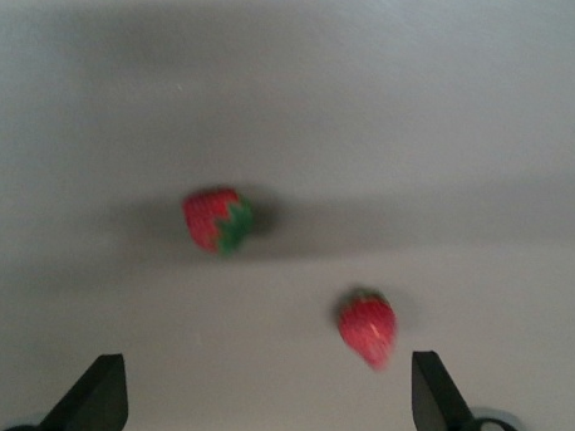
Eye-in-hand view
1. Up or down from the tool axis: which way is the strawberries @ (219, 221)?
Up
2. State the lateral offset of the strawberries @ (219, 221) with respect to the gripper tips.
Left 29 mm
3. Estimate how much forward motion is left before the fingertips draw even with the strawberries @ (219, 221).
77 mm
